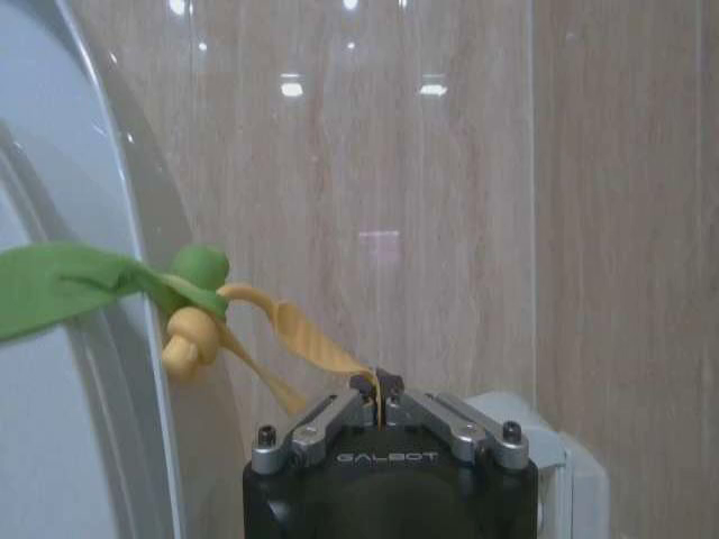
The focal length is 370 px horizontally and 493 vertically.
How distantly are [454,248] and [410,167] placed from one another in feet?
0.344

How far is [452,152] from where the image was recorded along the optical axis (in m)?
0.512

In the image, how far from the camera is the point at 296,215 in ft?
1.670

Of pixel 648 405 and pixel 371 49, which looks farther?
pixel 371 49

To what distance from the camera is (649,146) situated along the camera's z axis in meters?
0.354

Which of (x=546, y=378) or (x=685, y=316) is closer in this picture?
(x=685, y=316)

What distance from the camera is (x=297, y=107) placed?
51.6 centimetres

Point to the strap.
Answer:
[281, 328]

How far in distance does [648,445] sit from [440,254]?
27.1 cm

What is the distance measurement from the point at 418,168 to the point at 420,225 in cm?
6.0

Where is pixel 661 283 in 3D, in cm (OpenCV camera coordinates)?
(27.8, 0.7, 33.4)

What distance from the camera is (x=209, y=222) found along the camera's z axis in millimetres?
511

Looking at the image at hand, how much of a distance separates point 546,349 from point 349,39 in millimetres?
425

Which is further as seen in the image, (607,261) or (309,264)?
(309,264)

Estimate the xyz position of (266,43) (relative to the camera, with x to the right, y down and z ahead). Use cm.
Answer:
(-13.7, -24.9, 51.9)

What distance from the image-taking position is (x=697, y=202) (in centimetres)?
30.6

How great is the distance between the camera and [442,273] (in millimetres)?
502

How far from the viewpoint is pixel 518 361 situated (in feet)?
1.616
